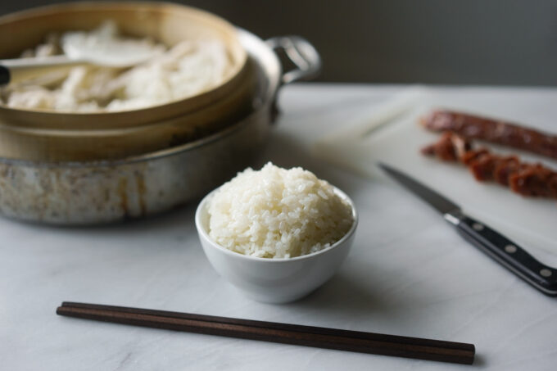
Let me check the distance from the wooden chopstick at <279, 331> to the mound of sticky rice at <277, 213>. (Unit: inches) Leave out the unit.
Answer: 3
Please tell me whether the stainless steel pot handle at <297, 57> or the wooden chopstick at <279, 331> is farther from the camera.
Answer: stainless steel pot handle
Need depth of the white ceramic bowl from the camera. (Unit: inches) Leave out the unit.
Answer: 20
